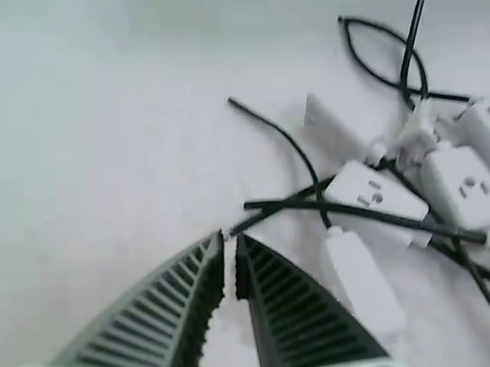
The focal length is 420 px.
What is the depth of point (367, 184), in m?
0.204
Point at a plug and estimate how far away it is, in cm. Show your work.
Location: (458, 185)
Opposite edges: (435, 151), (487, 229)
Apparent size = sqrt((487 - 435)^2 + (229 - 151)^2) = 94 px
Actual size ≈ 4.1 cm
Depth = focal length * actual size / apparent size = 420 * 4.1 / 94 = 18.3 cm
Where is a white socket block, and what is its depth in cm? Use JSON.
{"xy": [354, 278], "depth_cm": 18.1}
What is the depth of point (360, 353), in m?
0.082
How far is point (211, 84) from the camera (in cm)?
26.0
